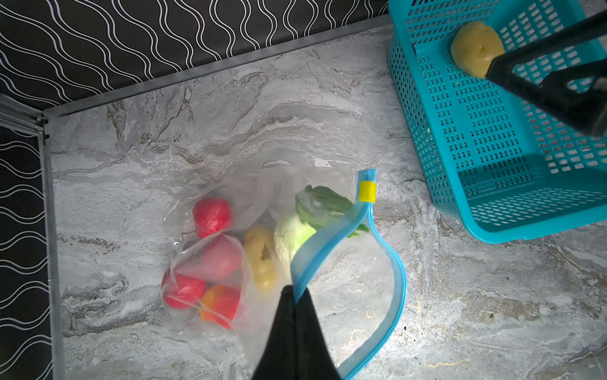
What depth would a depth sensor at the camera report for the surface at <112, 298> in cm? around 33.8 cm
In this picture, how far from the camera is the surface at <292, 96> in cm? around 39.8 cm
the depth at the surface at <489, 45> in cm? around 35.2 cm
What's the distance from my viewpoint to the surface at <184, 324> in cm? around 33.0 cm
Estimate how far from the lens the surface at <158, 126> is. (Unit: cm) around 38.9 cm
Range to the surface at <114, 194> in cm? around 36.8 cm
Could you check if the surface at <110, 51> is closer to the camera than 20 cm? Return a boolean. false
